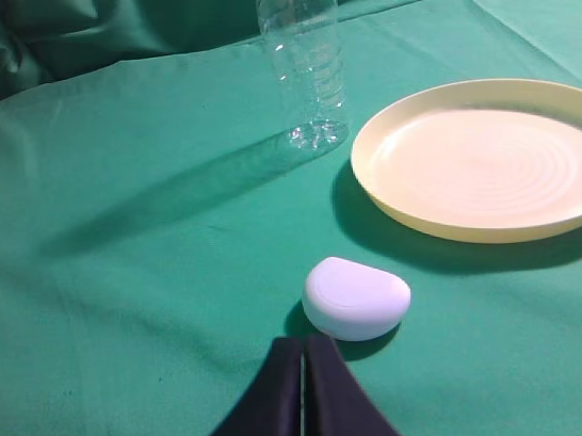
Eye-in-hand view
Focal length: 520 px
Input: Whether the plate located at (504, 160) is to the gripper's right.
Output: Yes.
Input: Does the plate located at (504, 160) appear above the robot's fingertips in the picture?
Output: Yes.
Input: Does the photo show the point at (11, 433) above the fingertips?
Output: No.
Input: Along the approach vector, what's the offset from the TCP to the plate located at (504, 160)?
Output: About 27 cm, forward only.
